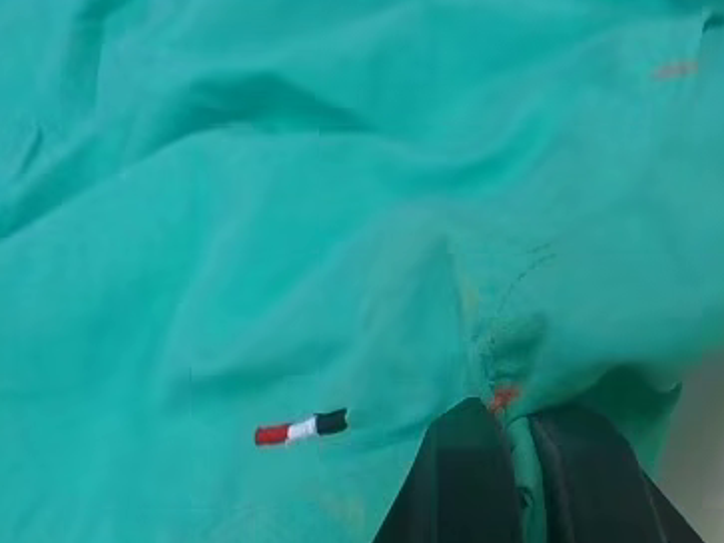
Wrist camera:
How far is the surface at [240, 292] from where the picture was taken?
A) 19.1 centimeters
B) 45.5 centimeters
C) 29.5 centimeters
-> A)
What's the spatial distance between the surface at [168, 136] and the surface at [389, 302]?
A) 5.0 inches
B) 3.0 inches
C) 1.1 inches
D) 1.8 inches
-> A)
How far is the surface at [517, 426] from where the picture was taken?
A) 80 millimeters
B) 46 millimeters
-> A)
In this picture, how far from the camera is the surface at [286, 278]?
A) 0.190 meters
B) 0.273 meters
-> A)
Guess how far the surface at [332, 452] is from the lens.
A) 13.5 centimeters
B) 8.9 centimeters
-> A)
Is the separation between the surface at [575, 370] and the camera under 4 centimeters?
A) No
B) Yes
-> A)
